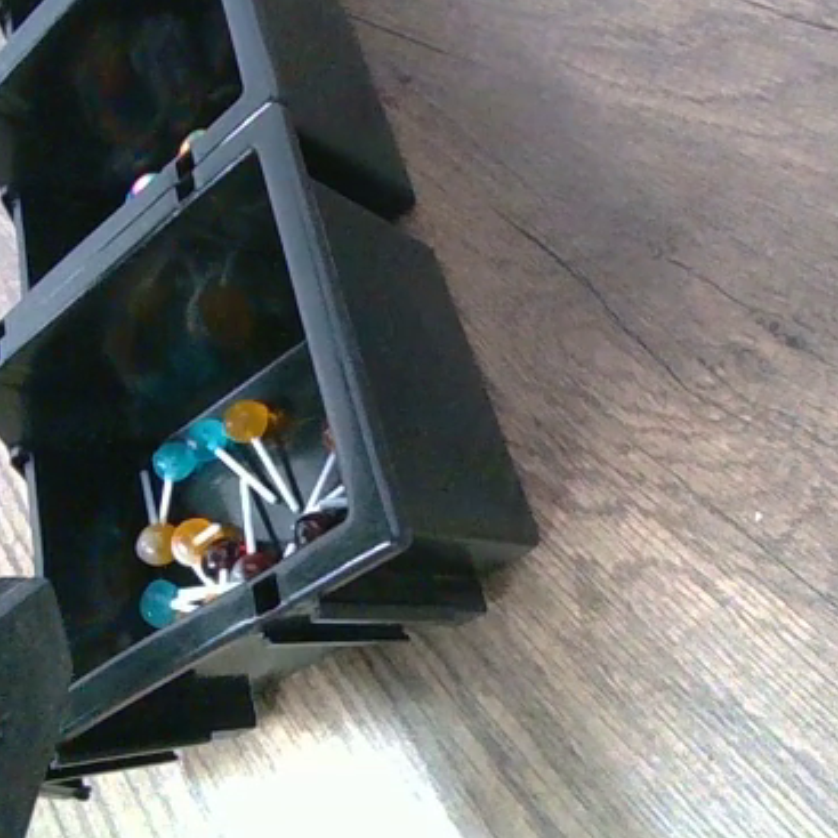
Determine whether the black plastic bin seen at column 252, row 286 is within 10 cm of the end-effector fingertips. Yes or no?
No

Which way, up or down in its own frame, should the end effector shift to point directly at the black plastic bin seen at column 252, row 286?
Down

